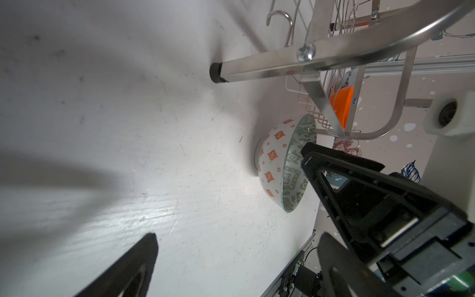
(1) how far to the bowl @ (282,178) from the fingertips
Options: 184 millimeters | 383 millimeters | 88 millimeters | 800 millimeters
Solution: 88 millimeters
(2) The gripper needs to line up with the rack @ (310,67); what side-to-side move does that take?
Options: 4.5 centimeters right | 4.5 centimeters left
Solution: 4.5 centimeters right
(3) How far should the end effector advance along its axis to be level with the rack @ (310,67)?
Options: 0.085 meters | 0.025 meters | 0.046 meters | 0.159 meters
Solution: 0.046 meters
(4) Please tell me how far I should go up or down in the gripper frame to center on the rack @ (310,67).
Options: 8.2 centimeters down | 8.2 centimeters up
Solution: 8.2 centimeters up
